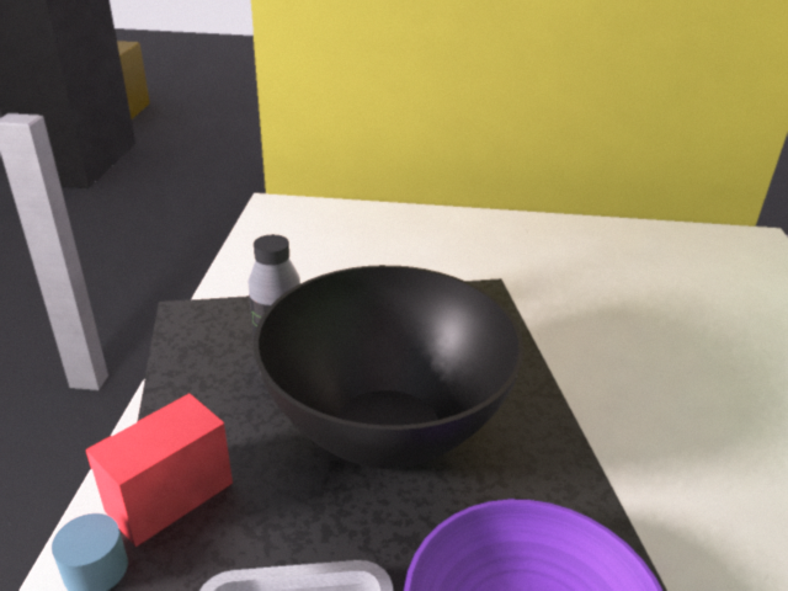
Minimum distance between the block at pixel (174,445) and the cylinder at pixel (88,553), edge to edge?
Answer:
7 mm
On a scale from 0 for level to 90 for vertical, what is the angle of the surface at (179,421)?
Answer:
0°
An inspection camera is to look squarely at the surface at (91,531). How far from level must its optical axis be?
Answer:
90°
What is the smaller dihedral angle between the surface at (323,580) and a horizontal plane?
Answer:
88°
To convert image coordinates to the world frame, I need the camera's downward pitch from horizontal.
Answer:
34°
